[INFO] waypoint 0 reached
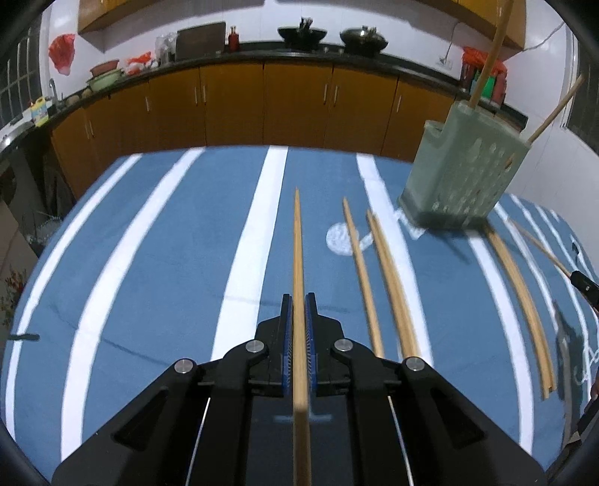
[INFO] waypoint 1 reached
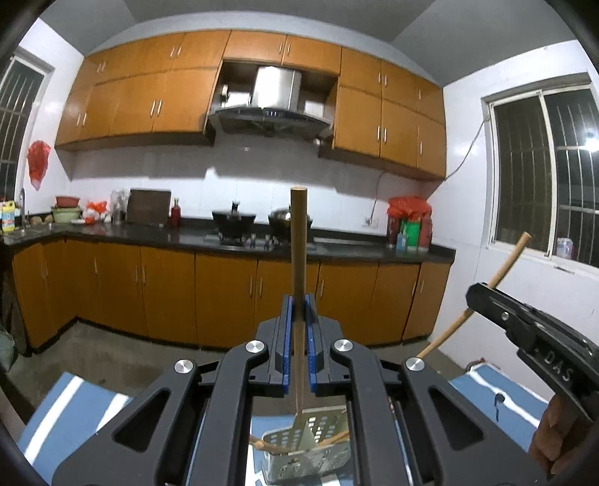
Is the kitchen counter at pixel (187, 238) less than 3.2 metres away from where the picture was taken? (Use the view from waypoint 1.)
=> yes
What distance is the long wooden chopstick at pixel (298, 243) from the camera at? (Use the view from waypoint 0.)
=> 0.171 metres
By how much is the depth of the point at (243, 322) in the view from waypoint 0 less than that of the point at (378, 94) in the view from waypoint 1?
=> 1.367 metres
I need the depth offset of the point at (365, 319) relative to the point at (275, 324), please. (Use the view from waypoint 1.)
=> 1.479 metres
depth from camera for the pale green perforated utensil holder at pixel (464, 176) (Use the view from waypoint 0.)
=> 0.184 metres
